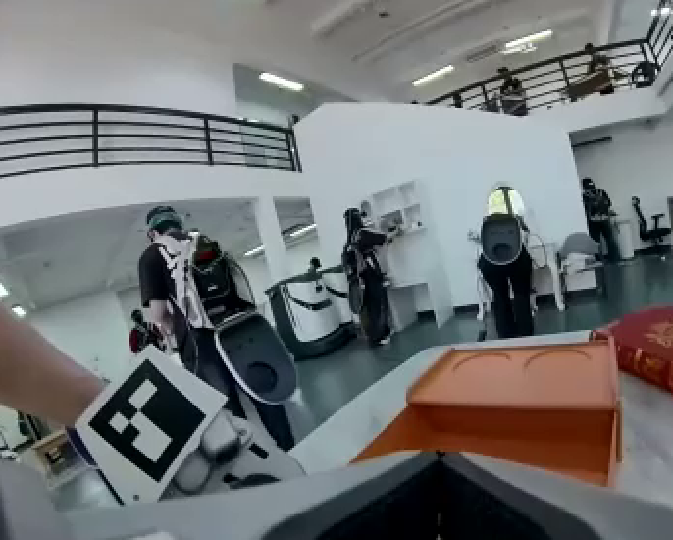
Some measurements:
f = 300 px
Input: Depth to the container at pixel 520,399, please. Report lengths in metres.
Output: The camera is 0.244 metres from the container at pixel 520,399.
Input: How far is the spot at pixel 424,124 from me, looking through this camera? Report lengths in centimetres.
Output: The camera is 354.4 centimetres from the spot at pixel 424,124.
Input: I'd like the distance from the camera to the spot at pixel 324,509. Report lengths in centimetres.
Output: Maybe 6.3 centimetres.
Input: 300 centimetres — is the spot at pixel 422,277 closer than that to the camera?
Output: No
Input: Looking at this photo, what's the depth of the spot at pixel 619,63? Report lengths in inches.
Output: 108.5 inches or so.
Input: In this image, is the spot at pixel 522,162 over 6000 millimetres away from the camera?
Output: No
